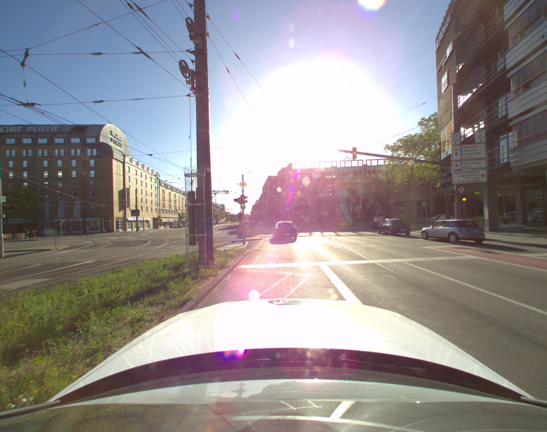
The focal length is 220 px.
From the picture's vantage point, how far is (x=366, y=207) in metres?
65.4

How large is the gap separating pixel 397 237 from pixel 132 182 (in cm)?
7402

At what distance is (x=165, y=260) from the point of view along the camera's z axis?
27.0 feet

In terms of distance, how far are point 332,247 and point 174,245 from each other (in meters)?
12.1

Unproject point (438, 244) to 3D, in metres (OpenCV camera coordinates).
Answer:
(9.24, 1.56, 11.64)

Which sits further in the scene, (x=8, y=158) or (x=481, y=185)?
(x=8, y=158)

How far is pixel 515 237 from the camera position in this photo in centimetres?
1269

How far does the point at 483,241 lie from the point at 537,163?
5802mm

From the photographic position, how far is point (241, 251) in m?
10.1

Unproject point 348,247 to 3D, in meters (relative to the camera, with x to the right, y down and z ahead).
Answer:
(3.98, 1.64, 11.23)

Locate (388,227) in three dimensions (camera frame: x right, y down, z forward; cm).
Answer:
(1064, 99, 1937)

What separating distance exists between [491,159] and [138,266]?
85.4 feet

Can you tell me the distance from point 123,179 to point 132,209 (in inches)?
354

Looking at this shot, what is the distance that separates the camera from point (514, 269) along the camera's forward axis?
5.78 m

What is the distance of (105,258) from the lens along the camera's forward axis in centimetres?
1153

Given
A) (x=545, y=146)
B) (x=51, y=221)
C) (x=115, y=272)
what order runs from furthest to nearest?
(x=51, y=221) → (x=545, y=146) → (x=115, y=272)

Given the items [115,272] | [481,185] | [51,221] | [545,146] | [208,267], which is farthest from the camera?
[51,221]

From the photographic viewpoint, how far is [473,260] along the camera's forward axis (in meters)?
7.11

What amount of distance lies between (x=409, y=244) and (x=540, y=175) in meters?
16.0

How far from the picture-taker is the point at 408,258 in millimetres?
7697

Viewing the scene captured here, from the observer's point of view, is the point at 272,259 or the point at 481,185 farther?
the point at 481,185

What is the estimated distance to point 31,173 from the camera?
57700 millimetres
